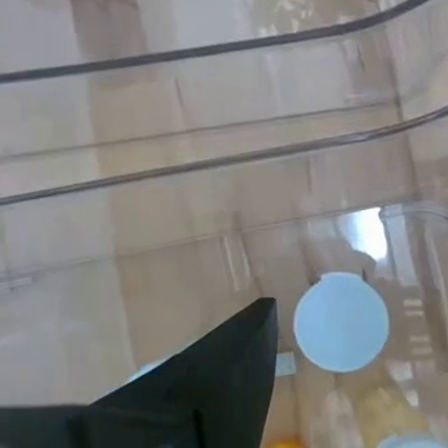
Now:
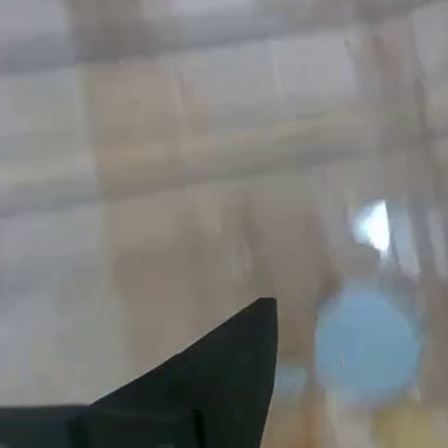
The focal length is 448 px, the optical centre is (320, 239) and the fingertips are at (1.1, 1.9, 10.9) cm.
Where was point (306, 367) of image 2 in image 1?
[292, 350]
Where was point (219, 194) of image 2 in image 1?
[213, 200]
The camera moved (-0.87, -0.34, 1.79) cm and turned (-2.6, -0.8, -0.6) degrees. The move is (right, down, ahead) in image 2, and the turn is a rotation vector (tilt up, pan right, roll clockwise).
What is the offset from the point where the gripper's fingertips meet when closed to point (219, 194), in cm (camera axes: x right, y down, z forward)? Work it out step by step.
In image 1: (213, 200)
Lens distortion: too large to triangulate
Depth ≈ 17.6 cm
Right of the camera = (x - centre x) × depth / focal length = (219 - 320) × 17.6 / 448 = -4.0 cm
Down from the camera = (y - centre y) × depth / focal length = (194 - 239) × 17.6 / 448 = -1.8 cm
Offset = (right, down, depth) - fingertips = (-4.0, -1.8, 17.6) - (1.1, 1.9, 10.9) = (-5.1, -3.7, 6.7) cm
Would closing now pinch that exact spot? no
